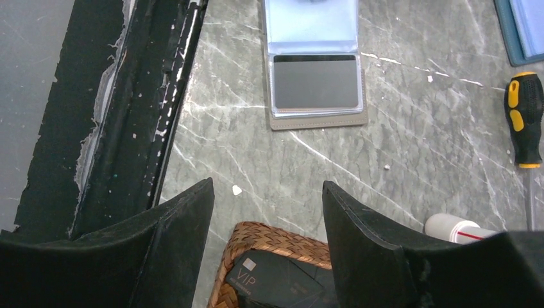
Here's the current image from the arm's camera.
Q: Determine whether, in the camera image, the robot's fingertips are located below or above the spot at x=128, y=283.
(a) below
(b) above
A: (b)
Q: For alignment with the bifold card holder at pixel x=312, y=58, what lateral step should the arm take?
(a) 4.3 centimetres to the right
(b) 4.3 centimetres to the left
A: (a)
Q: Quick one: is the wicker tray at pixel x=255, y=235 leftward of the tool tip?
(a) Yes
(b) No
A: (a)
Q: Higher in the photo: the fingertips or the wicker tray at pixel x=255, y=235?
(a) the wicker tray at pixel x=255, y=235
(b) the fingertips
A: (b)
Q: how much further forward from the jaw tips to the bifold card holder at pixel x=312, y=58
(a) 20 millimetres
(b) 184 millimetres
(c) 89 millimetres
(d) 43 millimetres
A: (b)
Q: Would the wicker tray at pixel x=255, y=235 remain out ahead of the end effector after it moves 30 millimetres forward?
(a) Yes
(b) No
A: (b)
